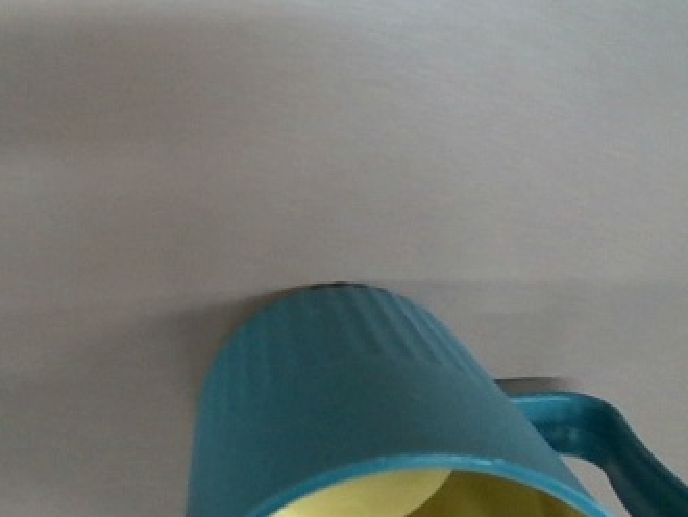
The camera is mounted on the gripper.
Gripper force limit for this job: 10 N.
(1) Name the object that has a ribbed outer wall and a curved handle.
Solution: It is a cup.
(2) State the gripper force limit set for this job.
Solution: 10 N
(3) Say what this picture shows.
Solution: A teal cup with a handle and a yellow inside is seen at the bottom of the picture against a plain grey surface.
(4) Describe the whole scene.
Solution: A plain, slightly blurry grey surface fills most of the view. At the bottom, partly cut off by the frame, is a teal cup with its handle on the right and its yellow interior showing. Soft shadows fall on the surface around it.
(5) Is the surface at (353, 292) less than 10 cm out from the lens? Answer in JSON.
Solution: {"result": false}
(6) Work out whether the cup at (403, 490) or the surface at (470, 370) is the more distant one. Answer in JSON.
Solution: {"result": "cup at (403, 490)"}
